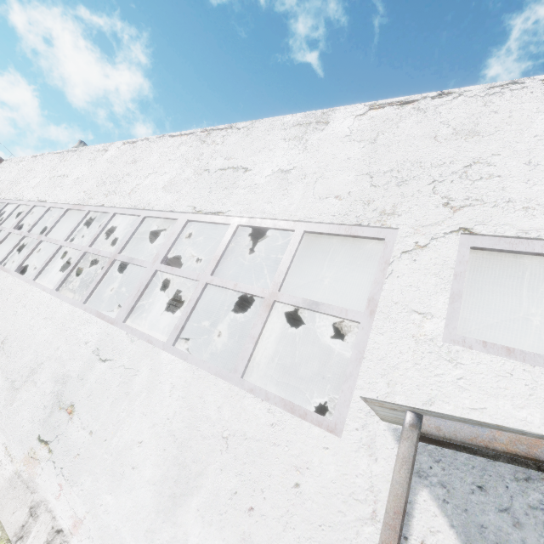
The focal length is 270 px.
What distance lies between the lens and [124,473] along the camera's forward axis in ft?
10.6

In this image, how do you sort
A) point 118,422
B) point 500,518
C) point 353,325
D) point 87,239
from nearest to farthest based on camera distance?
point 500,518 < point 118,422 < point 353,325 < point 87,239

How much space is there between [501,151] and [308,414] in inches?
156

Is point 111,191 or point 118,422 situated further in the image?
point 111,191

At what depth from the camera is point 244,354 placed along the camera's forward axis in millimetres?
3439

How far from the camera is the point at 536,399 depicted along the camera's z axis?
219cm

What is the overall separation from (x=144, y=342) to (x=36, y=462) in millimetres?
2121

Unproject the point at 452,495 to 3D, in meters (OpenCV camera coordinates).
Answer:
(1.39, 1.73, 2.10)

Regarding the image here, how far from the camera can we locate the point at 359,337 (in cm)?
300

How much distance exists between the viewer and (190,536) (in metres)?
2.64

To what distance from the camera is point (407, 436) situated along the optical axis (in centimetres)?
116

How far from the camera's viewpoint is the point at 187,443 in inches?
123

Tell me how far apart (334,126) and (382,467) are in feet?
16.9

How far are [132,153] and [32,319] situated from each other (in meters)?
5.34

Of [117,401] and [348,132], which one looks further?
[348,132]

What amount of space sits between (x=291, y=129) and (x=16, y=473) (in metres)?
7.23

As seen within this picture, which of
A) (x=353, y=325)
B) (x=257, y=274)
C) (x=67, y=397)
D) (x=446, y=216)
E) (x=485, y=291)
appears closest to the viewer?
(x=446, y=216)

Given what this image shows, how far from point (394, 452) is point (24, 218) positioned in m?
12.4

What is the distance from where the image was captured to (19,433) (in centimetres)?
421

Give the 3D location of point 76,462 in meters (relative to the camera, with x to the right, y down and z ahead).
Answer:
(-2.55, 2.50, 3.56)

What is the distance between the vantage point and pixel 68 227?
1834cm

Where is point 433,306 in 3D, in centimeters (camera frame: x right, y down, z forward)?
(168, 36, 283)

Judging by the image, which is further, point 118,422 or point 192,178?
point 192,178
